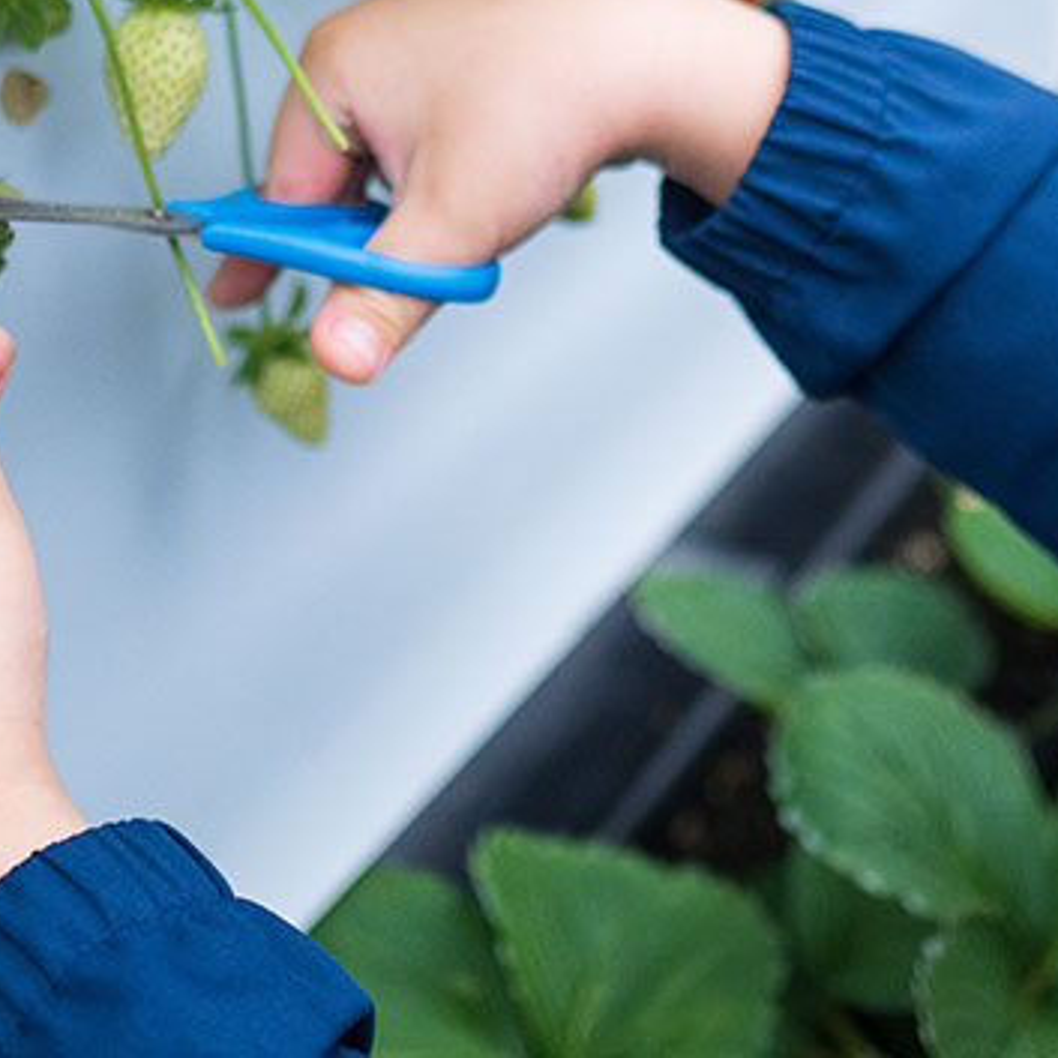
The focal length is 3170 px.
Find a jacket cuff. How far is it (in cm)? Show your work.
Pixel: (867, 190)
Endpoints: (741, 298), (1011, 76)
Apparent span = √((1011 − 741)² + (298 − 76)²) = 350 px
Actual span ≈ 8.2 cm
Depth = focal length × actual span / apparent span = 3170 × 8.2 / 350 = 74.3 cm
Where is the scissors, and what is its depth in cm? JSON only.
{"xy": [259, 235], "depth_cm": 63.9}
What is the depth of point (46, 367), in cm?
66.6
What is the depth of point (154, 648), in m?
0.717
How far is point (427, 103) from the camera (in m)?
0.682
